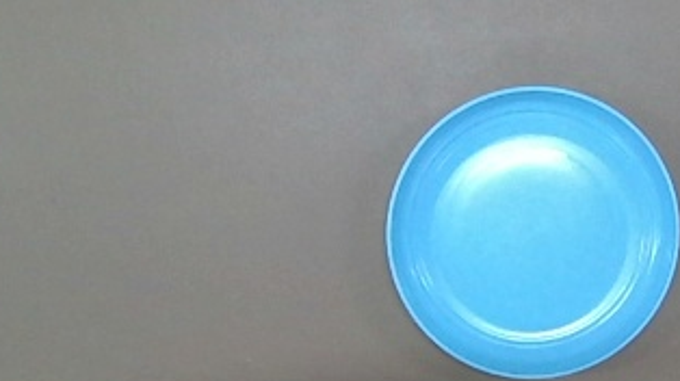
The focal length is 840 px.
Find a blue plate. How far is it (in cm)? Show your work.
Pixel: (531, 230)
Opposite edges: (429, 336), (636, 129)
Apparent span = √((636 - 429)² + (336 - 129)²) = 293 px
Real span ≈ 19.7 cm
Distance = focal length × real span / apparent span = 840 × 19.7 / 293 = 56.5 cm
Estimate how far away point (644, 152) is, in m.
0.564
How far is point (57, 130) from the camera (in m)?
0.576
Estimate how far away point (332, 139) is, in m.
0.579
